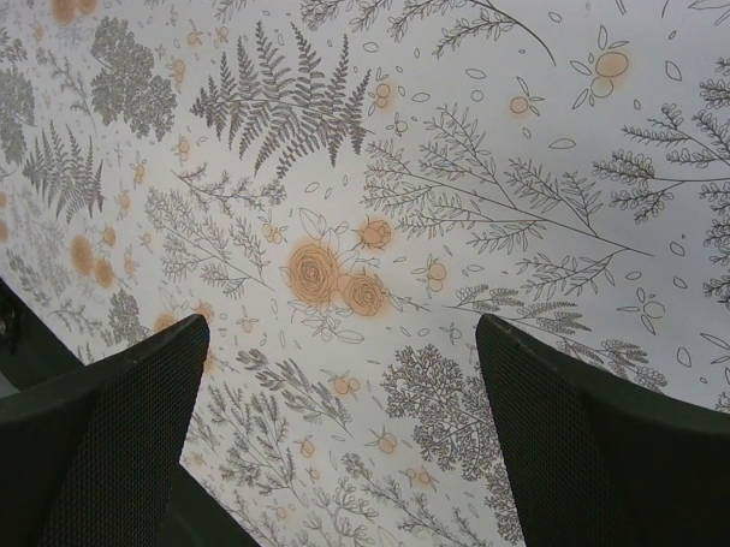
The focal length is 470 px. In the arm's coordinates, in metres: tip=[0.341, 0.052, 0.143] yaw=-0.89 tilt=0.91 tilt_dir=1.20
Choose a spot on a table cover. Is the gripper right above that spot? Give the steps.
Table cover: at (340, 165)
Going straight down, the gripper lands at: (471, 275)
Error right in the image ≈ -0.085 m
Error up in the image ≈ 0.062 m
Image right, in the arm's axes = (cos(yaw), sin(yaw)) = (cos(-0.89), sin(-0.89)) = (0.629, -0.777)
Image up, in the arm's axes = (-sin(yaw), cos(yaw)) = (0.777, 0.629)
Move = error right × image right + error up × image up = -0.085 × (0.629, -0.777) + 0.062 × (0.777, 0.629) = (-0.005, 0.105) m
New position = tip + move = (0.341, 0.052) + (-0.005, 0.105) = (0.336, 0.157) m
Distance to move = √((-0.005)² + 0.105²) = 0.105 m
Lined up (within 0.02 m)? 0.105 ≥ 0.02, so no
